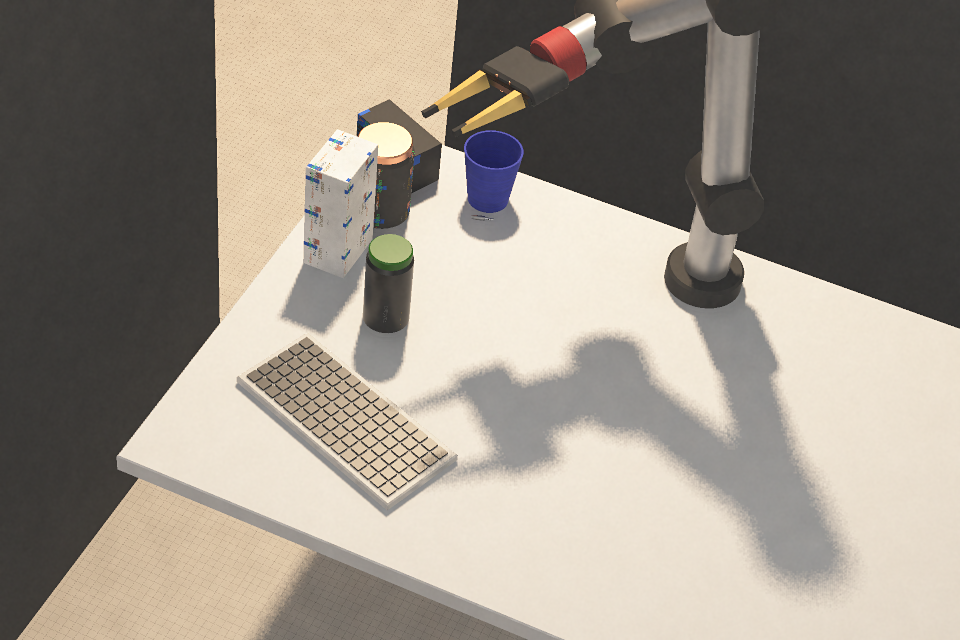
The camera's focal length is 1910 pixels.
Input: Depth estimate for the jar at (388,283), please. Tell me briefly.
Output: 2.6 m, roughly.
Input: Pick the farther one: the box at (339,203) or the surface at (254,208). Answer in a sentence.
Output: The surface at (254,208) lies farther out.
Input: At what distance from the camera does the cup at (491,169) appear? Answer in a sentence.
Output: Its depth is about 2.8 m.
